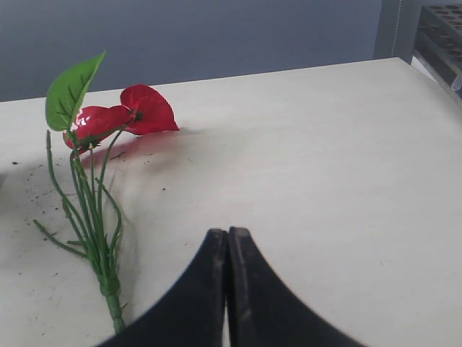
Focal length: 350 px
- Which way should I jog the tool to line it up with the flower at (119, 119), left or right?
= left
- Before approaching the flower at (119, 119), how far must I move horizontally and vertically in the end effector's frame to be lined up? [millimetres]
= left by 136 and down by 40
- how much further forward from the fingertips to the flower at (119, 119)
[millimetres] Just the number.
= 343
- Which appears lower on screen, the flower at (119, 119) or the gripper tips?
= the gripper tips
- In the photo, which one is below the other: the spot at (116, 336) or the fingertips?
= the spot at (116, 336)
